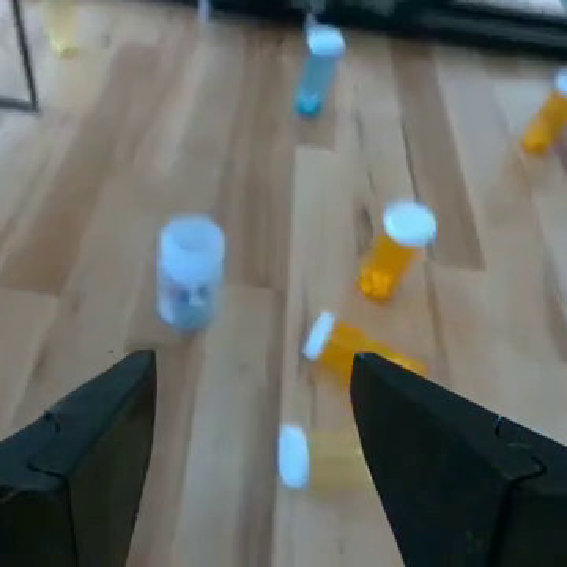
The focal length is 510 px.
### Relative distance to fingertips: is the orange bottle at [334, 340] or the yellow bottle at [408, 218] closer?
A: the orange bottle
B: the yellow bottle
A

